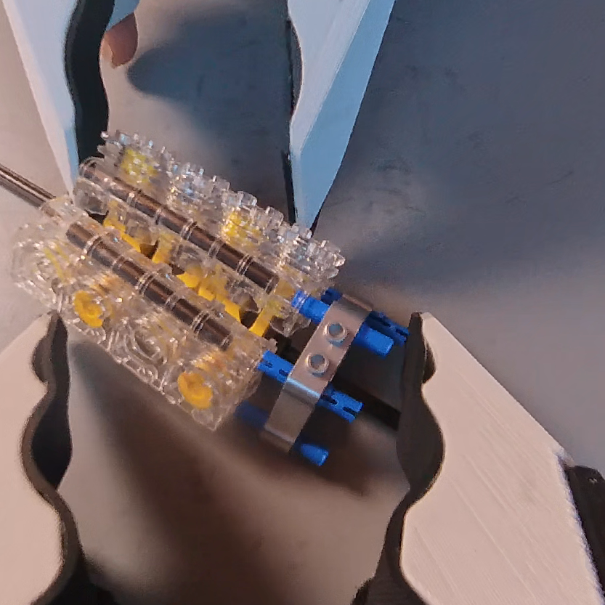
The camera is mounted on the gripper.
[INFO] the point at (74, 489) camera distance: 13.5 centimetres
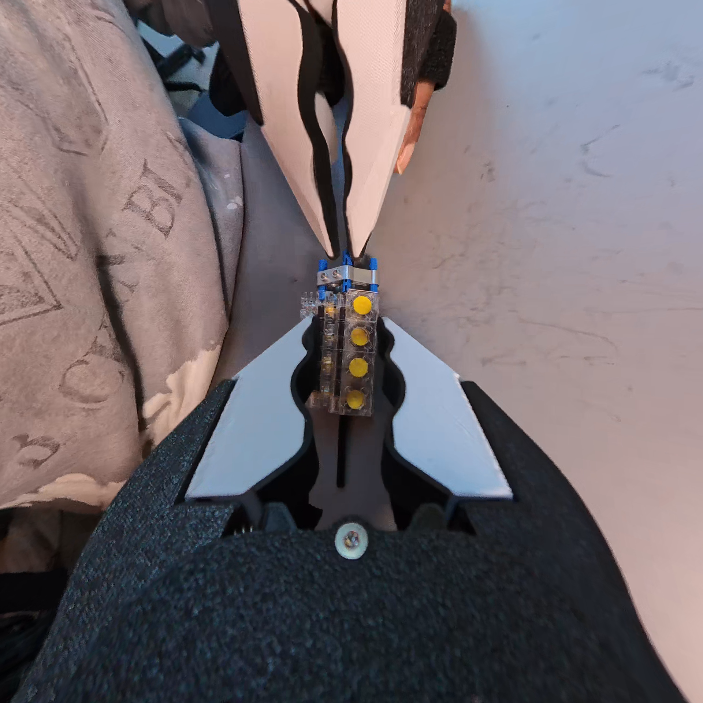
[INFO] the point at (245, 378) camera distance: 9.6 centimetres
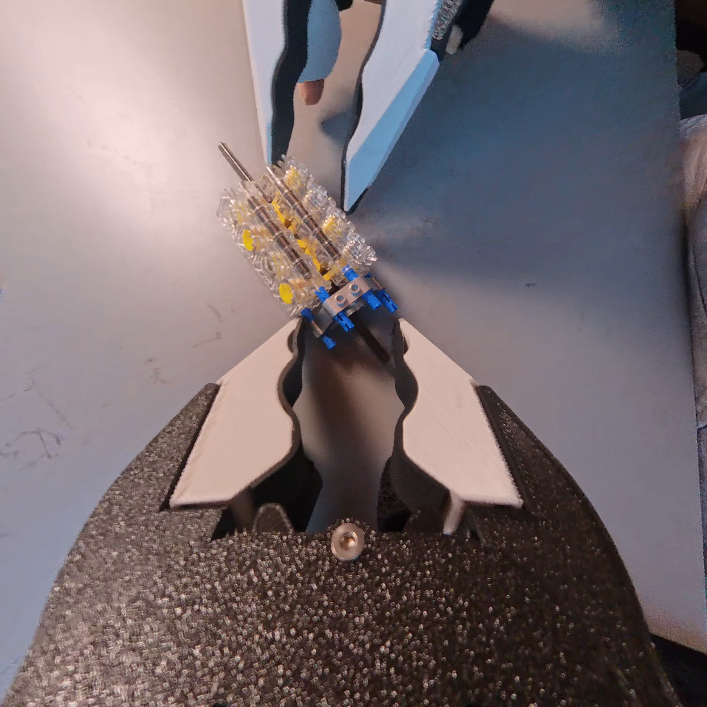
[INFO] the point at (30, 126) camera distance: 16.5 centimetres
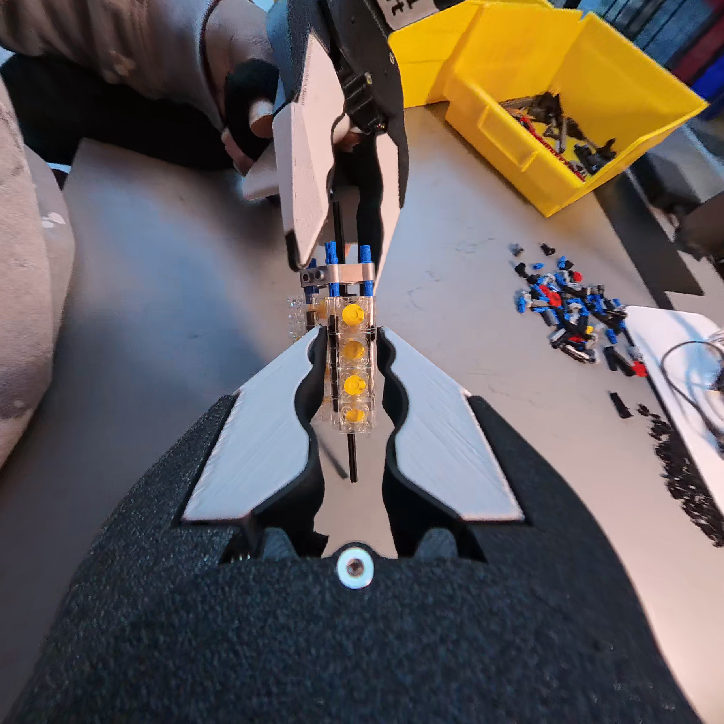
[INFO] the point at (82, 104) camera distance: 23.3 centimetres
